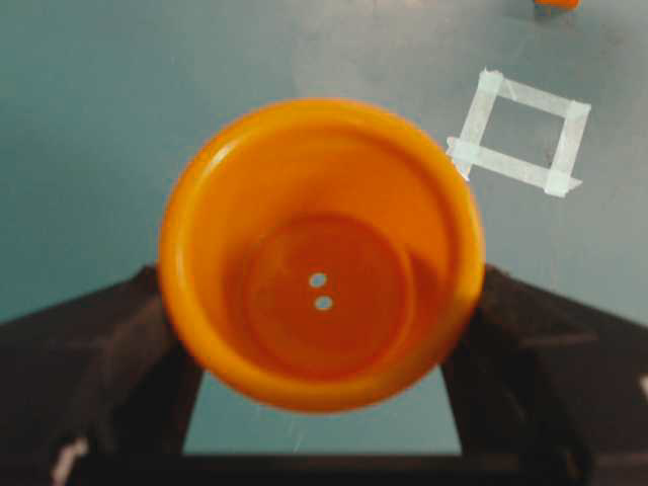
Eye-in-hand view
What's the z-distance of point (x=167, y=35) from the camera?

Maybe 375 millimetres.

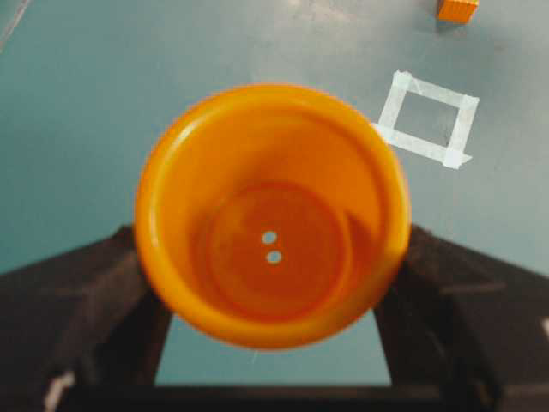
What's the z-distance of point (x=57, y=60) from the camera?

Maybe 409 millimetres.

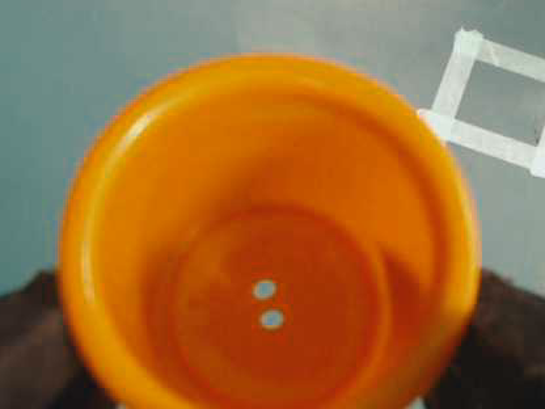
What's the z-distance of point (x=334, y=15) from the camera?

Maybe 417 millimetres.

